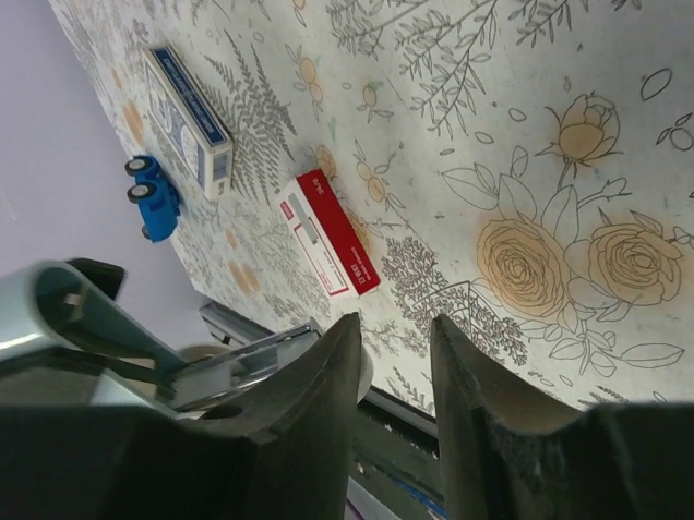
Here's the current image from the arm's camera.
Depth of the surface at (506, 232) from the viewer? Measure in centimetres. 15.9 cm
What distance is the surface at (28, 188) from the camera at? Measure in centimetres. 64.9 cm
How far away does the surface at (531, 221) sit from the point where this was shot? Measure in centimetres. 14.8 cm
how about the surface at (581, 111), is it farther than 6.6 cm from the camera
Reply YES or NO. YES
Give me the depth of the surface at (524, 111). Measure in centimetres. 13.2 cm
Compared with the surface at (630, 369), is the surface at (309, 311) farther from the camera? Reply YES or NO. YES
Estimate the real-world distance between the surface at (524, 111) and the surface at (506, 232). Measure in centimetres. 4.3 cm
